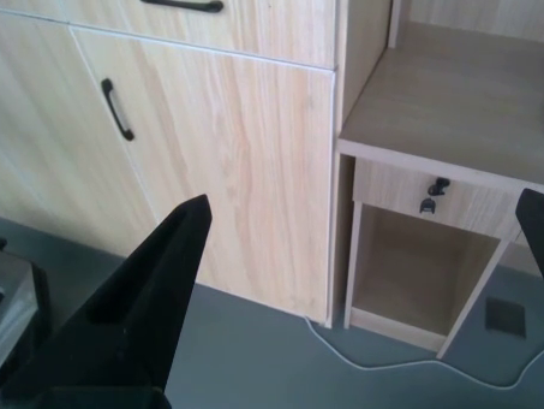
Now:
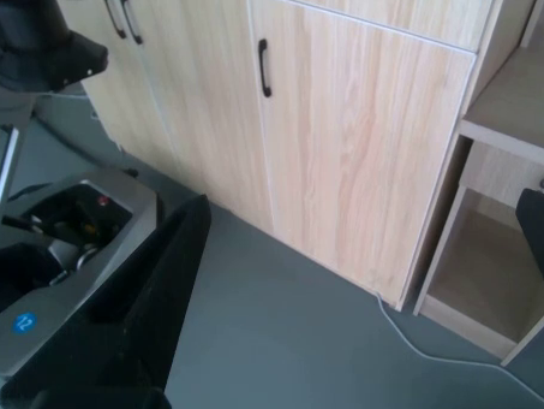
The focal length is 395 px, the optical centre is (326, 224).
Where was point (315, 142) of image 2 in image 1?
[196, 180]
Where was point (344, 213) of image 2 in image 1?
[247, 246]
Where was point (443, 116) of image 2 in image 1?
[319, 137]
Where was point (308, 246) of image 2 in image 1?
[220, 282]
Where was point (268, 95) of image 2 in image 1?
[130, 138]
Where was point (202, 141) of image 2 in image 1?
[74, 194]
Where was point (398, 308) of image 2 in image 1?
[327, 325]
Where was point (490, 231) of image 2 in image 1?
[403, 227]
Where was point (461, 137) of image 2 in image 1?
[343, 156]
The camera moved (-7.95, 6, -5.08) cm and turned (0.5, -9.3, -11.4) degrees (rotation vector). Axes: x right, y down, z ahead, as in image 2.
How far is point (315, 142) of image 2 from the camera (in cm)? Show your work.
Same point in image 1: (196, 180)
Lens distortion: small
Without the rotation = (196, 180) rotated by (-0.5, 9.3, 11.4) degrees = (274, 167)
Disparity in x = 274 − 315 = -41 px
Pixels from centre = 274 − 326 = -52 px
Depth = (focal length × move right − pixels from centre × move ahead) / disparity = (395 × (-7.95) − (-52) × (-5.08)) / (-41) = (-3140.25 − 264.16) / (-41) = -3404.41 / (-41) = 83.0 cm
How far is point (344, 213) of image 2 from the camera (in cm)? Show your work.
Same point in image 1: (247, 246)
Lens distortion: small
Without the rotation = (247, 246) rotated by (-0.5, 9.3, 11.4) degrees = (309, 240)
Disparity in x = 309 − 344 = -35 px
Pixels from centre = 309 − 326 = -17 px
Depth = (focal length × move right − pixels from centre × move ahead) / disparity = (395 × (-7.95) − (-17) × (-5.08)) / (-35) = (-3140.25 − 86.36) / (-35) = -3226.61 / (-35) = 92.2 cm
